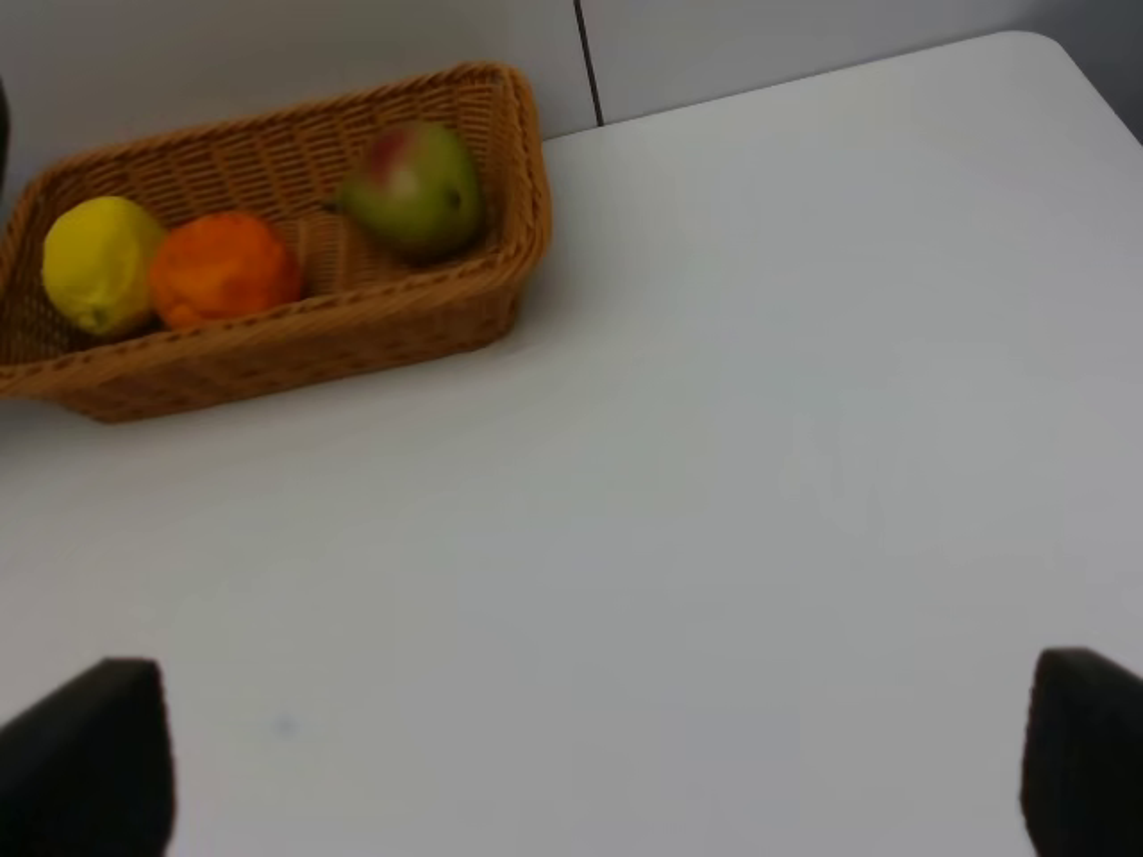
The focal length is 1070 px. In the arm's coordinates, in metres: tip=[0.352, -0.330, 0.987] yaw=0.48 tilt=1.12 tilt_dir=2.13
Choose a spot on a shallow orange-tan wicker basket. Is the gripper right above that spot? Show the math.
Shallow orange-tan wicker basket: pixel (370, 313)
Where the gripper would land: below the picture
Error right in the picture ≈ -0.130 m
Error up in the picture ≈ 0.313 m
Picture right, in the arm's axes = (cos(yaw), sin(yaw)) = (cos(0.48), sin(0.48)) = (0.887, 0.462)
Picture up, in the arm's axes = (-sin(yaw), cos(yaw)) = (-0.462, 0.887)
Move = error right × picture right + error up × picture up = -0.130 × (0.887, 0.462) + 0.313 × (-0.462, 0.887) = (-0.260, 0.218) m
Goal = tip + move = (0.352, -0.330) + (-0.260, 0.218) = (0.092, -0.112) m
Length of the move = √((-0.260)² + 0.218²) = 0.339 m
Lined up (within 0.02 m)? 0.339 ≥ 0.02, so no
